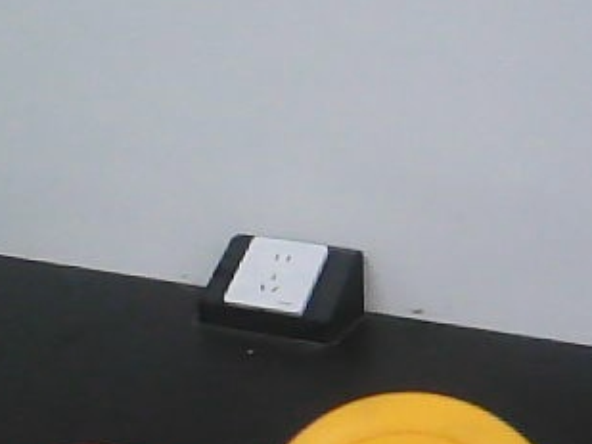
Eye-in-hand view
<question>What depth would a depth sensor at the camera report for the surface at (196, 171) (centimeters)? Number only.</question>
<answer>103.5</answer>
<question>Can you measure the surface at (110, 347) to the surface at (512, 259) (centimeters)? Number only.</question>
<answer>39.5</answer>
<question>Work out how far the surface at (407, 60) is from the camera's viewpoint. Give it in centimeters. Number only.</question>
<answer>89.0</answer>
<question>Can you measure the surface at (313, 270) to the surface at (12, 37) (centimeters)? Number only.</question>
<answer>42.1</answer>
